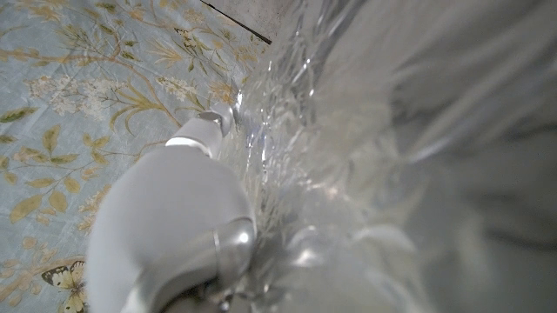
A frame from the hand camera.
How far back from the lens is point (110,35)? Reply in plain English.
The depth is 50.8 centimeters.
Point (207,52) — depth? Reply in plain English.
It's roughly 68.7 centimeters from the lens.
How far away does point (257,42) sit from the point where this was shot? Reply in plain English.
84.8 centimeters or so.
